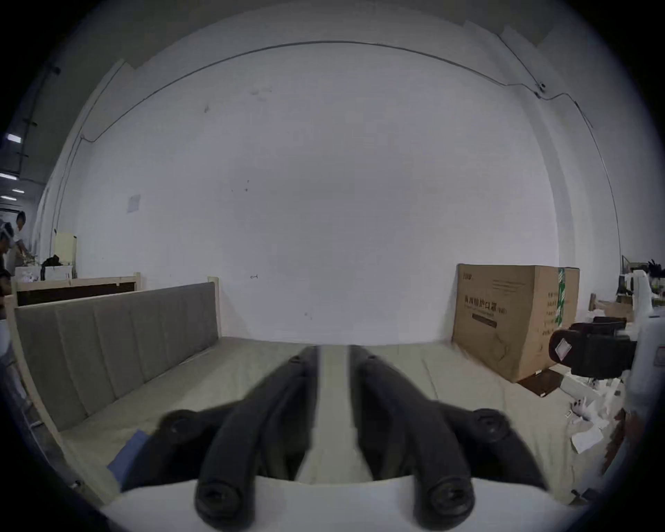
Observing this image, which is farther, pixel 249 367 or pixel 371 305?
pixel 371 305

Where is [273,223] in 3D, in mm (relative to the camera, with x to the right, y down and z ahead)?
(-349, -257, 1112)

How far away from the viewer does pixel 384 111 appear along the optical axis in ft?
3.514

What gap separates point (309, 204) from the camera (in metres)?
1.106

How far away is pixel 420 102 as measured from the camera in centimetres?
105.1

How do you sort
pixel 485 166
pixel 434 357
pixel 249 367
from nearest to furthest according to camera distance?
pixel 249 367, pixel 434 357, pixel 485 166

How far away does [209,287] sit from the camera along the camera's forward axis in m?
1.013

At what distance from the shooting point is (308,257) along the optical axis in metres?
1.110

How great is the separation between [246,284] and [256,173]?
707 millimetres

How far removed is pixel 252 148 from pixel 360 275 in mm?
1100

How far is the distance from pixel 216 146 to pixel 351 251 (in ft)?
4.084

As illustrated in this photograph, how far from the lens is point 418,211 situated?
1.090m

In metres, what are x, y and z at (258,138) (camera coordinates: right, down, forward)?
(-0.510, -0.886, 1.104)

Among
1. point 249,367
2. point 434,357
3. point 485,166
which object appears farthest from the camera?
point 485,166

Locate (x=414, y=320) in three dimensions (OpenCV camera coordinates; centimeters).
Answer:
(49.1, 32.2, 109.9)

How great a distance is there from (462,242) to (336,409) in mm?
1170

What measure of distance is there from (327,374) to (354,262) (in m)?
0.611

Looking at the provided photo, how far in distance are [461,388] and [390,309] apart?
1.983 ft

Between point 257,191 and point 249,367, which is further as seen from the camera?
point 257,191

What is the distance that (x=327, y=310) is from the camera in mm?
1110

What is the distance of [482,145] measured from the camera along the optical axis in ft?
3.412

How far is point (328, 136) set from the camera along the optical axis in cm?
109.3
